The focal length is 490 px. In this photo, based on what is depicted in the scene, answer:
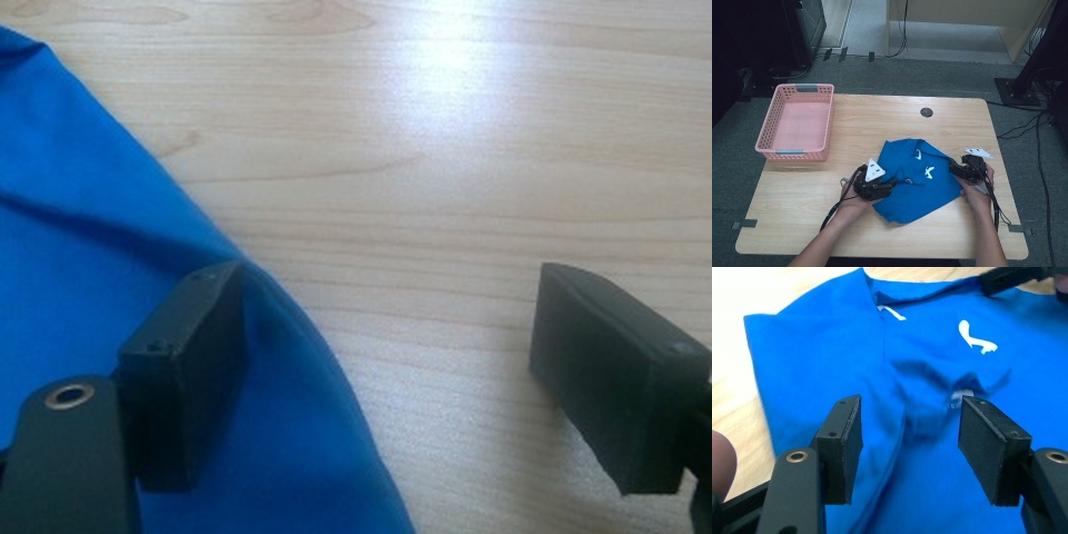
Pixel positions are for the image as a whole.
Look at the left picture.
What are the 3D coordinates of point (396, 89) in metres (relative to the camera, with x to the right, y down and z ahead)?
(0.013, -0.056, 0.153)

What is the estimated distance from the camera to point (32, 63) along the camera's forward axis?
0.146m

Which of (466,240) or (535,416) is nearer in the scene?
(535,416)

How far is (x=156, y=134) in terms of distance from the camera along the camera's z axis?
0.143 metres

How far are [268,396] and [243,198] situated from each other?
0.062 meters

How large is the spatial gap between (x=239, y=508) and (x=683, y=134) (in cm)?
15.4

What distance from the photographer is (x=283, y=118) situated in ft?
0.479

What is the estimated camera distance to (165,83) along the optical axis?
15.4cm

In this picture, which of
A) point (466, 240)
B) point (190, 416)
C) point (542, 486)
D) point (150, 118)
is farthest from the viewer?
point (150, 118)

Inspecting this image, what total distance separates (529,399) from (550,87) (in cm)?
10.2

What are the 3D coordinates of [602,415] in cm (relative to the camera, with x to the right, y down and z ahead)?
(3.7, 2.2, 7.3)

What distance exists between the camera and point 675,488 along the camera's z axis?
0.067 meters

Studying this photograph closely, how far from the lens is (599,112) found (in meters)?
0.148

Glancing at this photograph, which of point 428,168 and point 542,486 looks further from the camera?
point 428,168

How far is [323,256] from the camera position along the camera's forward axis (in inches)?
4.77

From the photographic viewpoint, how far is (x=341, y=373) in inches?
3.99
